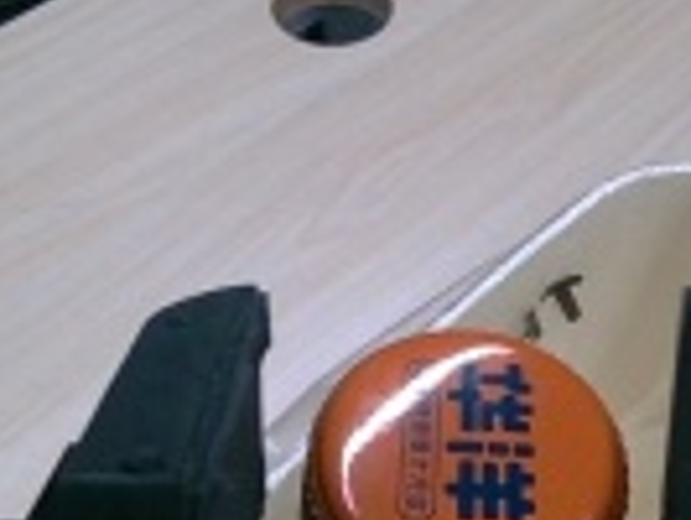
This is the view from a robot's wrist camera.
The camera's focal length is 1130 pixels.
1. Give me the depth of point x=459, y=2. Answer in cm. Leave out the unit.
47.4
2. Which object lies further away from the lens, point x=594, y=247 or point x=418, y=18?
point x=418, y=18
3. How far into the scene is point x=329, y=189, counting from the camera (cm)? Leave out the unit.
40.7
